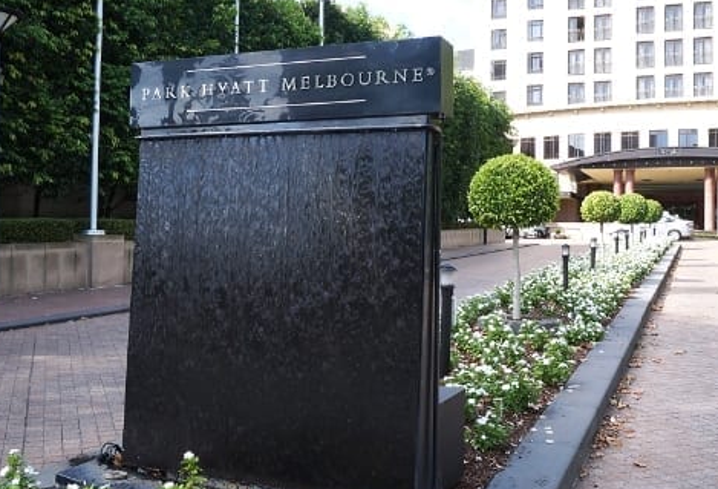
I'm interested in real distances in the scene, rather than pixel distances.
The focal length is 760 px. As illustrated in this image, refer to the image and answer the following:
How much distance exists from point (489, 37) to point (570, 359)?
69.8 metres

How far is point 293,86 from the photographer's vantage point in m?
3.41

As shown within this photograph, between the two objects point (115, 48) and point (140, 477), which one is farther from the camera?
point (115, 48)

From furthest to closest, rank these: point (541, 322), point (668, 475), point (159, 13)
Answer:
point (159, 13) → point (541, 322) → point (668, 475)

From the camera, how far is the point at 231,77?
3568mm

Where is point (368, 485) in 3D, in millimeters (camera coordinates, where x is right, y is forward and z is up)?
(40, 3221, -1011)

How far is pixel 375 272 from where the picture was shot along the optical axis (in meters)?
3.22

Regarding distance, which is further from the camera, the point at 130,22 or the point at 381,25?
the point at 381,25

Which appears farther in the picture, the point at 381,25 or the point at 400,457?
the point at 381,25

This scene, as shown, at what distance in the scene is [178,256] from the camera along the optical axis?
365 centimetres

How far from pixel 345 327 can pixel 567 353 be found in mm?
4572

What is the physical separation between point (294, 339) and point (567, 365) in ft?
13.3

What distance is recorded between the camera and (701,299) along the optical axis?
567 inches

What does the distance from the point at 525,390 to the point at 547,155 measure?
6619 centimetres

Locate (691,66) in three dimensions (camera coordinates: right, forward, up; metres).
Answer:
(28.64, 64.43, 15.30)

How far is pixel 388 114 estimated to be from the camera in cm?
320

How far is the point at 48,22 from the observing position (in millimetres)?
15743

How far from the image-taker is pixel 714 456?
5.00m

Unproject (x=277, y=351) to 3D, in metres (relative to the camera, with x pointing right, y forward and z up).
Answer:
(-0.36, 3.40, -0.47)

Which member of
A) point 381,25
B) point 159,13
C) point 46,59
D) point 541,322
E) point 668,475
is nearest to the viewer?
point 668,475

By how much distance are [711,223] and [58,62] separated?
5243cm

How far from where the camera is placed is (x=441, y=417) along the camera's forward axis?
3.55 m

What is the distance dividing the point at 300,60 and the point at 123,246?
47.5ft
